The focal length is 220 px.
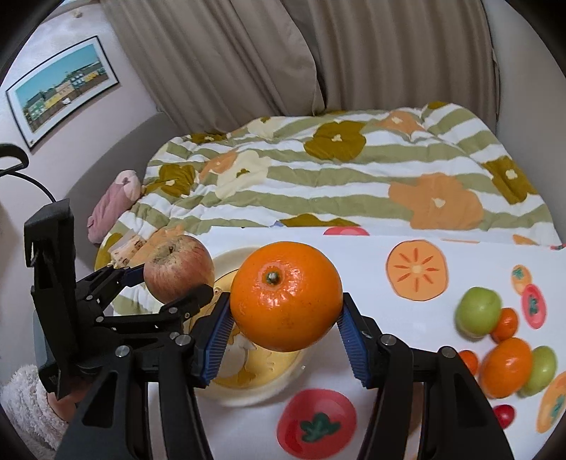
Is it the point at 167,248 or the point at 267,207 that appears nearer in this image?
the point at 167,248

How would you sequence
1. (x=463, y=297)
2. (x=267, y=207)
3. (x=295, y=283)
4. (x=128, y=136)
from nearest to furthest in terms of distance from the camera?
1. (x=295, y=283)
2. (x=463, y=297)
3. (x=267, y=207)
4. (x=128, y=136)

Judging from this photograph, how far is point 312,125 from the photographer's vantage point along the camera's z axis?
2.900 ft

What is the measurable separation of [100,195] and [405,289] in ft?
4.32

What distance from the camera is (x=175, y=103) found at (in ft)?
3.77

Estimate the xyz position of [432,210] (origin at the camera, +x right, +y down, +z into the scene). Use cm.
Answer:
(38.7, -8.2, 46.1)

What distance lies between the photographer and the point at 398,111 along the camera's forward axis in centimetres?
80.9

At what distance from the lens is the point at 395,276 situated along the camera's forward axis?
9.03 inches

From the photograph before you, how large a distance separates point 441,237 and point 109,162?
143.9cm

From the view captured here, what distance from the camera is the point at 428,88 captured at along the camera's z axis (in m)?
0.73

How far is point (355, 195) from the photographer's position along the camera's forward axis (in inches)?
22.77

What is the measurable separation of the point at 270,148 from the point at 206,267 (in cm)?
81.6

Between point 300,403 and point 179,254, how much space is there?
0.617 feet

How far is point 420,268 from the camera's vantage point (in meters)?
0.22

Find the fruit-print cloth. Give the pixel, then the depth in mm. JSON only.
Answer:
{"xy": [368, 374], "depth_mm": 60}

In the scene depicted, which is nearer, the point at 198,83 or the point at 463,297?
the point at 463,297

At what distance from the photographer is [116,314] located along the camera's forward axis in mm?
601

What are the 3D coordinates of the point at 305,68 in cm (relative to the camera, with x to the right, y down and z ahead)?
(10.1, -79.6, 75.6)
